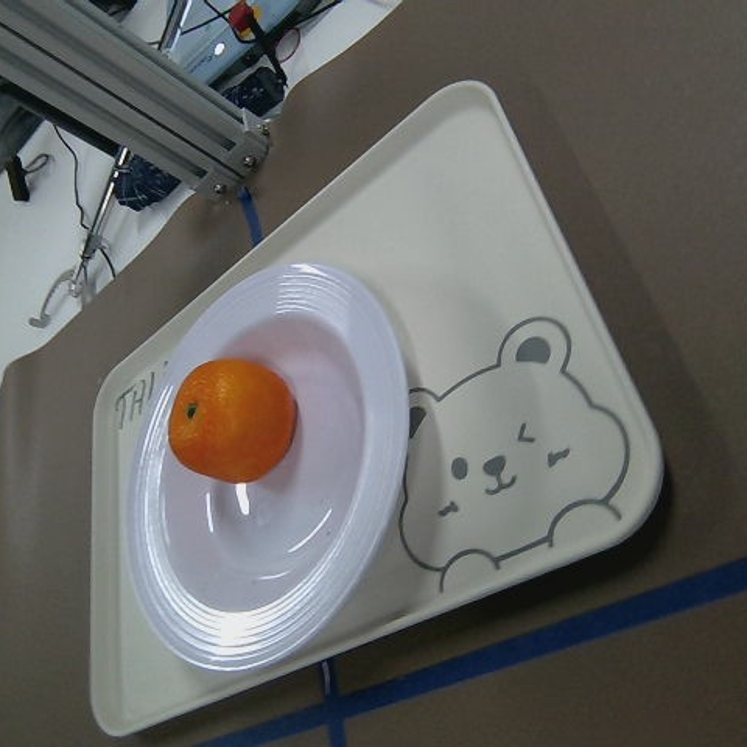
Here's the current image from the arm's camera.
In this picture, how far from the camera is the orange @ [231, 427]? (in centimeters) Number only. 38.5
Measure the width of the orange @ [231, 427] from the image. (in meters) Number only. 0.068
